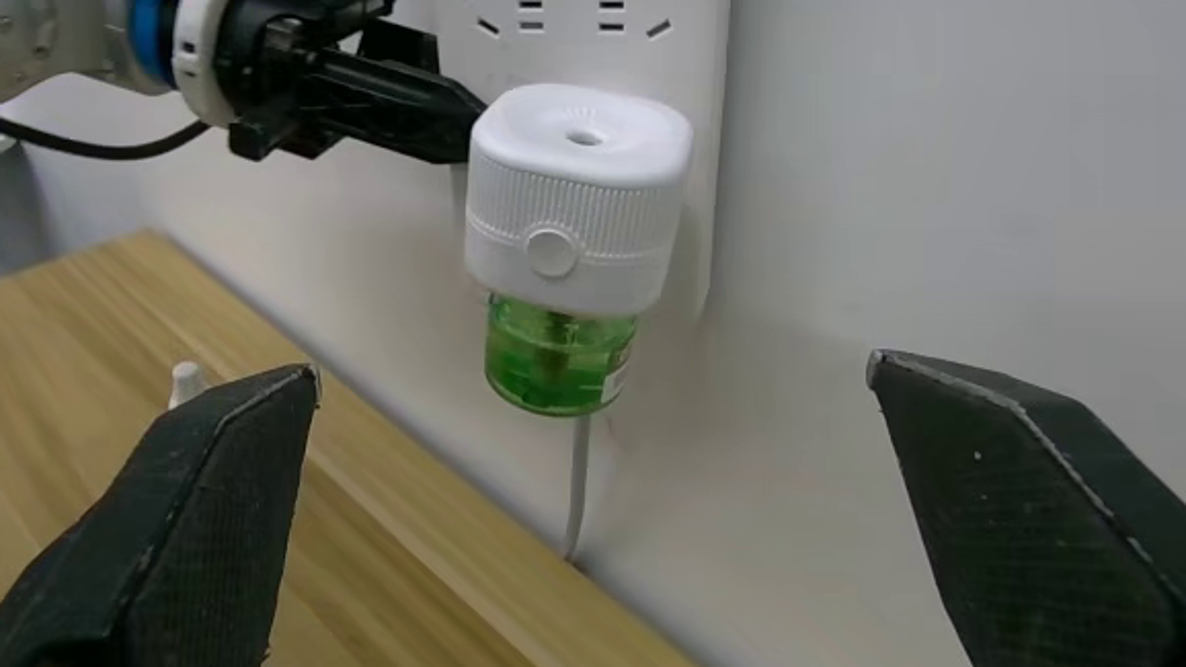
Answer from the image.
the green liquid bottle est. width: 41 millimeters
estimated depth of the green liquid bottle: 226 millimeters
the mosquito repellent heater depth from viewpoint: 195 millimeters
